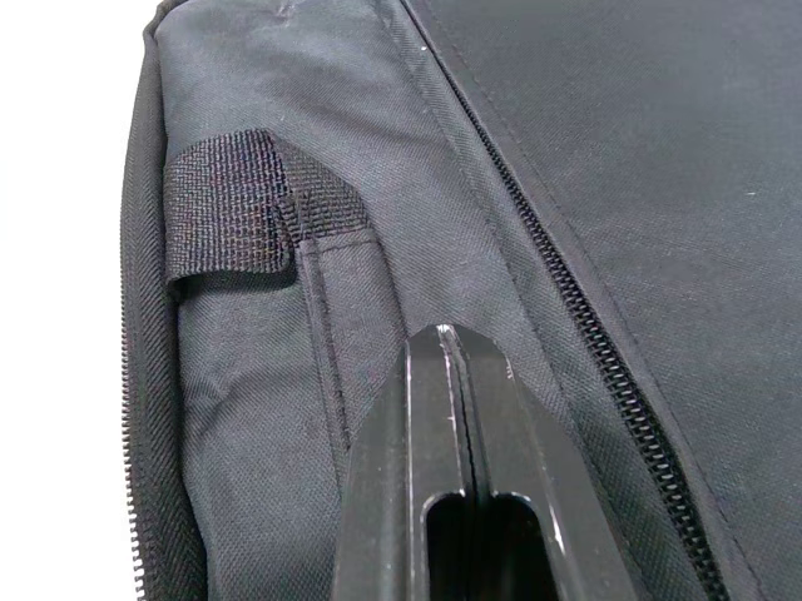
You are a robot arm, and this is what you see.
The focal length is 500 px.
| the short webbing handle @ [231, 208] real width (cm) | 4.8 |
